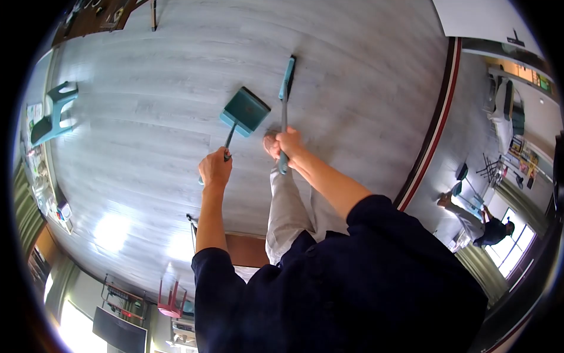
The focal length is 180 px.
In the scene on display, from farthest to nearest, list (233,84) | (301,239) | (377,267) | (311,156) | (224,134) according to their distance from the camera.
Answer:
1. (224,134)
2. (233,84)
3. (301,239)
4. (311,156)
5. (377,267)

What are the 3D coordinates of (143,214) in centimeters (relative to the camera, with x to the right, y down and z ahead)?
(-124.2, 33.8, 125.4)

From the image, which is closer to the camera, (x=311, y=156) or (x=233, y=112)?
(x=311, y=156)

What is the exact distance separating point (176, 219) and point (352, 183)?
1.472 m

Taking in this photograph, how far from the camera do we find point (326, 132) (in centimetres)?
118.5

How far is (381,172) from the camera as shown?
4.606ft

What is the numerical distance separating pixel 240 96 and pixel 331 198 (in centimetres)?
88.2

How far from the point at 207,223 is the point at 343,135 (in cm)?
111.4

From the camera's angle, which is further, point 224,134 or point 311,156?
point 224,134

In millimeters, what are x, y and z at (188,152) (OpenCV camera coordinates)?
(-634, -158, 1103)

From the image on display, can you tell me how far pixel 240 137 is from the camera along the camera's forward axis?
1.070 meters

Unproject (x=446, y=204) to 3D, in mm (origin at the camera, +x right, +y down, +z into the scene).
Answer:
(2284, 396, 1730)

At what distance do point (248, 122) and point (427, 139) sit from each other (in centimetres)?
164.1

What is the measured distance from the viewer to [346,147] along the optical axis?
4.124ft

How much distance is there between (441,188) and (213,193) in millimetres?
2509

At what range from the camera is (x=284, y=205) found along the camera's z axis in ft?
2.256

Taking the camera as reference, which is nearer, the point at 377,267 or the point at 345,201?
the point at 377,267

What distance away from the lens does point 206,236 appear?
0.346 meters

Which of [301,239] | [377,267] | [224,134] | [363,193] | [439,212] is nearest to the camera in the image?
[377,267]

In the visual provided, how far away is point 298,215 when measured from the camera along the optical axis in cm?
65.1

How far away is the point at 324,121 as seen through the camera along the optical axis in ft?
3.774

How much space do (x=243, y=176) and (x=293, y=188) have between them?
0.576 meters

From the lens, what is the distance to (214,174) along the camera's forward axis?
421 millimetres
